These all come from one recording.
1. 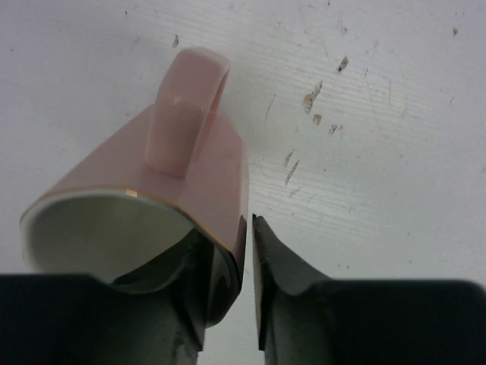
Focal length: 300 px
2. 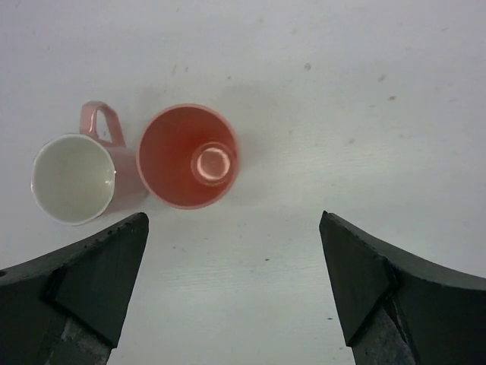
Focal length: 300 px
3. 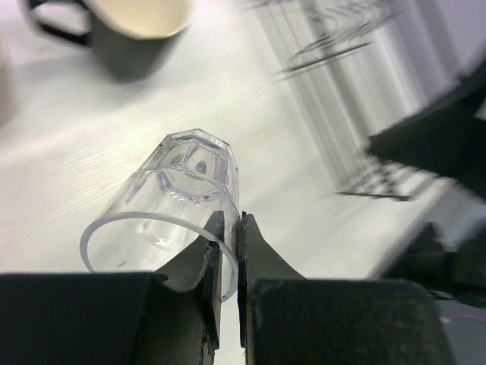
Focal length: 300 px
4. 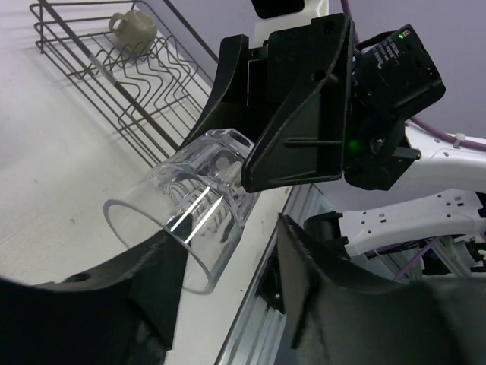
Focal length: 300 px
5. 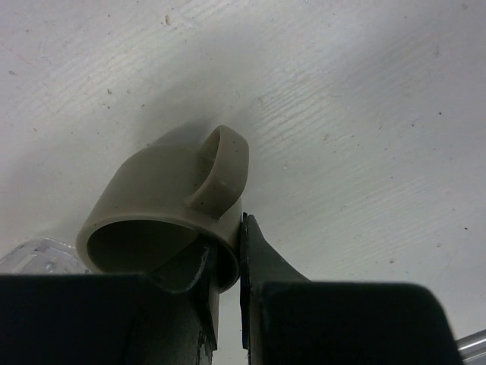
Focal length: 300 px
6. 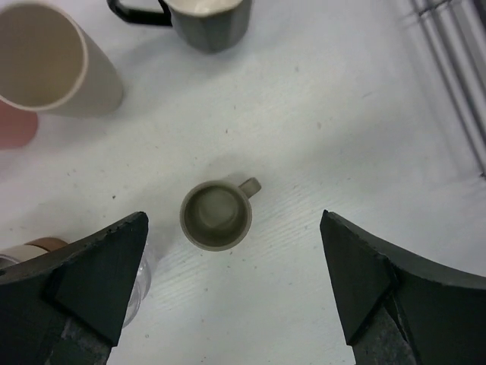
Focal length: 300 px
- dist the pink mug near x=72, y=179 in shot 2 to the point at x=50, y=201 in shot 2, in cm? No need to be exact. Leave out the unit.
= 3
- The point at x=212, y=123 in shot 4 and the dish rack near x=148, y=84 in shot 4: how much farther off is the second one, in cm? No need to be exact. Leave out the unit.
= 39
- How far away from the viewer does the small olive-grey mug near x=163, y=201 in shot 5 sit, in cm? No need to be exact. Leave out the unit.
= 10
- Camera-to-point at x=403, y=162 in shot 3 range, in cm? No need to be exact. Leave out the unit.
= 21
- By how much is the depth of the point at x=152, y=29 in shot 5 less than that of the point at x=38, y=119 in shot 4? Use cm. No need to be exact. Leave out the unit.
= 27
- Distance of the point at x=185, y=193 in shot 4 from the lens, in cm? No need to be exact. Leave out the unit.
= 14
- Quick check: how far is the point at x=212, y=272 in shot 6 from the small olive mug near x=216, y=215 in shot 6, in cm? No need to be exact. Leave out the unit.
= 7
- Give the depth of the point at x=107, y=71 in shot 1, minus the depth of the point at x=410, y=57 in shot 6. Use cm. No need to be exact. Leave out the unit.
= -13
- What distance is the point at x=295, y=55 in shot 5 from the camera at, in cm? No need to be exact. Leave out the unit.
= 14
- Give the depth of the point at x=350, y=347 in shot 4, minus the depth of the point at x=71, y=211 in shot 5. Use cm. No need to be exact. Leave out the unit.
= -11
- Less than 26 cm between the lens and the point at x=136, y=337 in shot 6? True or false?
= False
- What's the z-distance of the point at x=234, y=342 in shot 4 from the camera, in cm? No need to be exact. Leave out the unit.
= 44
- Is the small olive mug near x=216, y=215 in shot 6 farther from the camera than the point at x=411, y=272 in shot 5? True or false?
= True
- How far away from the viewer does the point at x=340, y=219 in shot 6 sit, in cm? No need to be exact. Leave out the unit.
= 13
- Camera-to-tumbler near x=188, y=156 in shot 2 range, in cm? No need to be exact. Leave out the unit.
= 36
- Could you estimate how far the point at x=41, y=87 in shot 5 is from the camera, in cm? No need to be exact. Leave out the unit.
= 14
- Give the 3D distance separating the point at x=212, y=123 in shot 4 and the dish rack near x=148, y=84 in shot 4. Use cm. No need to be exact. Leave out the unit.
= 45
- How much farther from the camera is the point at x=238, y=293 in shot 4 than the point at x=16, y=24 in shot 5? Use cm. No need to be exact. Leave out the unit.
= 36
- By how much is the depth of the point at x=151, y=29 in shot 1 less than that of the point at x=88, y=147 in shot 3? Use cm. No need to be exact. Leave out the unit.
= 11
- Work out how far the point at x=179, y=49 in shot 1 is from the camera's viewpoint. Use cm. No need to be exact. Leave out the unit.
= 19
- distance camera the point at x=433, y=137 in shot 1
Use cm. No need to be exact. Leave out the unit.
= 21
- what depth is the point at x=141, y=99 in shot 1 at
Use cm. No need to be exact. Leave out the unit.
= 20
